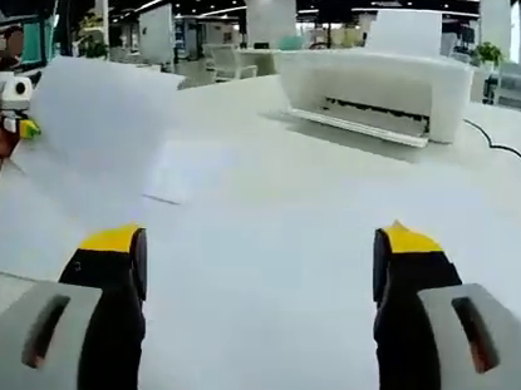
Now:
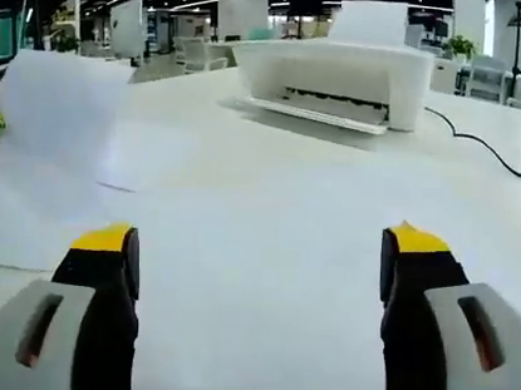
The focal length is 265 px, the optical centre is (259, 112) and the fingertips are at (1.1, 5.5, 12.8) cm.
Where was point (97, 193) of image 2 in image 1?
[138, 204]
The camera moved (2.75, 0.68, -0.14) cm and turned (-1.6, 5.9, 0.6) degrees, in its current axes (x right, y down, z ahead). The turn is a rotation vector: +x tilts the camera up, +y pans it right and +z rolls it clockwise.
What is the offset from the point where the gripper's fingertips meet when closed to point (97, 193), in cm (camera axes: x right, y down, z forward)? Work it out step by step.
In image 1: (138, 204)
Lens distortion: too large to triangulate
Depth by eye ~ 24.9 cm
Right of the camera ~ -18.4 cm
Down from the camera ~ 9.3 cm
Offset = (right, down, depth) - fingertips = (-18.4, 9.3, 24.9) - (1.1, 5.5, 12.8) = (-19.5, 3.8, 12.1) cm
Between the fingers? no
